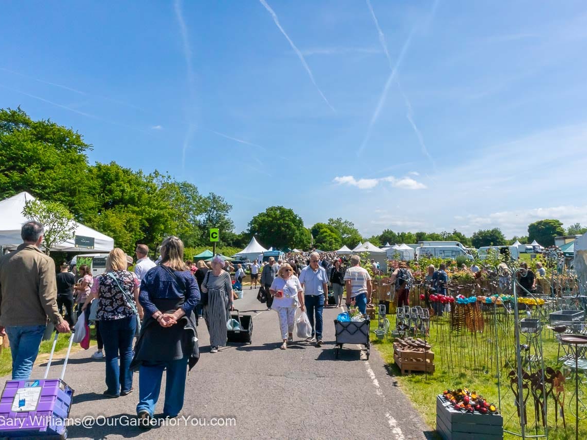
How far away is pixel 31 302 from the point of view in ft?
14.1

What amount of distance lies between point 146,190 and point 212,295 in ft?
131

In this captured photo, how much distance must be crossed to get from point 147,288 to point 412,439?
3107mm

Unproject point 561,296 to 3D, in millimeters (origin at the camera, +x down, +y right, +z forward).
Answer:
(2310, 8051, 12315)

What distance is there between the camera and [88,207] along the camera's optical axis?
32.0m

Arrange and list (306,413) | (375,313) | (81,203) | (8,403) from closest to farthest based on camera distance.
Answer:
1. (8,403)
2. (306,413)
3. (375,313)
4. (81,203)

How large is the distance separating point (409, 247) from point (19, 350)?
155 feet

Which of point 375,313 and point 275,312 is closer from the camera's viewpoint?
point 375,313

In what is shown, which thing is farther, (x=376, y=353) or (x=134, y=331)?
(x=376, y=353)

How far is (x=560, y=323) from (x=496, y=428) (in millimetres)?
4285

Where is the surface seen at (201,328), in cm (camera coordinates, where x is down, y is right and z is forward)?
(289, -245, 1106)

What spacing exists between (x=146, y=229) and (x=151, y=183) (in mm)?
7463

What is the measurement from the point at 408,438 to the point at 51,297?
393 cm

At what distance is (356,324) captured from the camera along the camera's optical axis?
756 centimetres

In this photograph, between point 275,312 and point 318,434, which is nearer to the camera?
point 318,434

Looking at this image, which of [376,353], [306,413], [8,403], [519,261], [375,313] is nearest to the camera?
[8,403]

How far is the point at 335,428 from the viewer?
14.4 feet

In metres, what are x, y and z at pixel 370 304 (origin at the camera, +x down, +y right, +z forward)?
(2.58, 2.37, 12.66)

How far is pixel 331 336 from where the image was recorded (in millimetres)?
9937

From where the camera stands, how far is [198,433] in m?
4.25

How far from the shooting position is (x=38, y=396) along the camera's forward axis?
12.4 ft

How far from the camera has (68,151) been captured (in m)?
35.6

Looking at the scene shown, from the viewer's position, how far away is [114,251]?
5.62 meters
